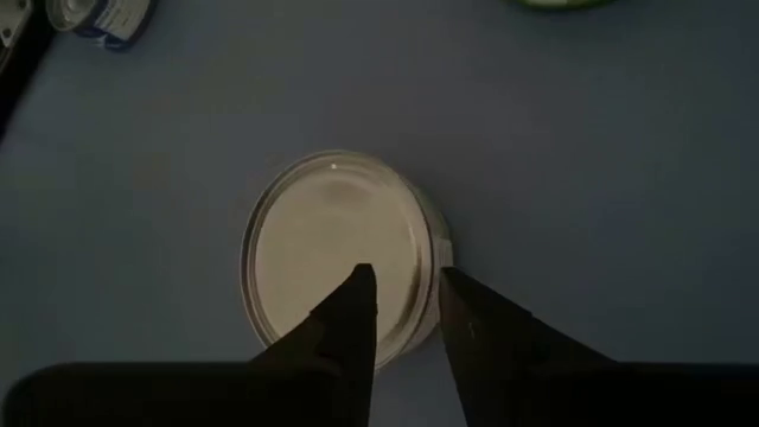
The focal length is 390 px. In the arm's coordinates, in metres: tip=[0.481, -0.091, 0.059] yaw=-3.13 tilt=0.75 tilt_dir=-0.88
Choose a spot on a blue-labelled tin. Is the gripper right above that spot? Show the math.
Blue-labelled tin: pixel (109, 21)
Where the gripper would land: (471, 287)
Gap right in the picture ≈ -0.235 m
Gap up in the picture ≈ 0.187 m
Picture right, in the arm's axes = (cos(yaw), sin(yaw)) = (cos(-3.13), sin(-3.13)) = (-1.000, -0.012)
Picture up, in the arm's axes = (-sin(yaw), cos(yaw)) = (0.012, -1.000)
Move = gap right × picture right + gap up × picture up = -0.235 × (-1.000, -0.012) + 0.187 × (0.012, -1.000) = (0.237, -0.184) m
Goal = tip + move = (0.481, -0.091) + (0.237, -0.184) = (0.718, -0.275) m
Length of the move = √(0.237² + (-0.184)²) = 0.300 m
Lined up (within 0.02 m)? 0.300 ≥ 0.02, so no
